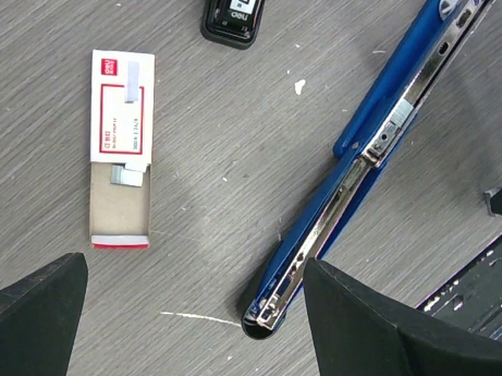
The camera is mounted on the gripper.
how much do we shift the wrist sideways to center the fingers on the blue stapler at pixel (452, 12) Close to 17.5 centimeters right.
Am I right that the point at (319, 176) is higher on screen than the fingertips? Yes.
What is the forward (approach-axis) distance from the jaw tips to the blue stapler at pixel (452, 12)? The blue stapler at pixel (452, 12): 21.1 centimeters.
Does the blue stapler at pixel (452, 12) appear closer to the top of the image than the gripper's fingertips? Yes.
